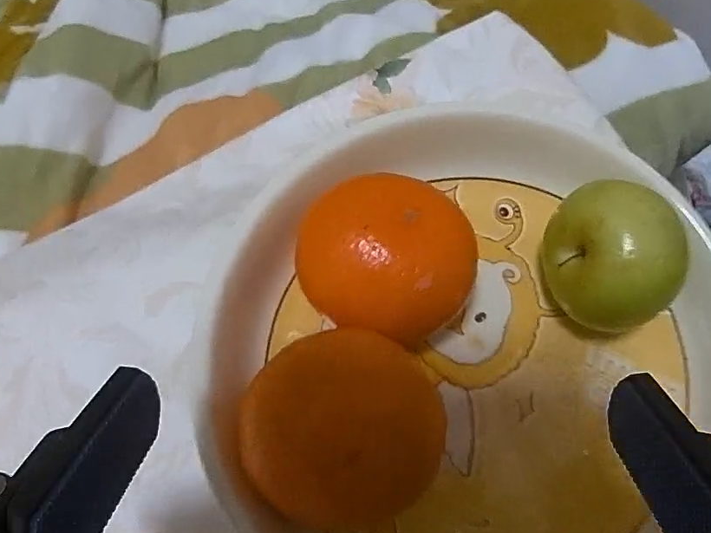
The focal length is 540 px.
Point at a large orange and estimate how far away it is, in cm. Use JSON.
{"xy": [388, 251], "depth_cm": 15.5}
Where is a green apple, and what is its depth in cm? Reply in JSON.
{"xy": [614, 251], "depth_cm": 16.2}
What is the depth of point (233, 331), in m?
0.16
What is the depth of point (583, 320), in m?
0.18
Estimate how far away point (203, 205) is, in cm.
22.1
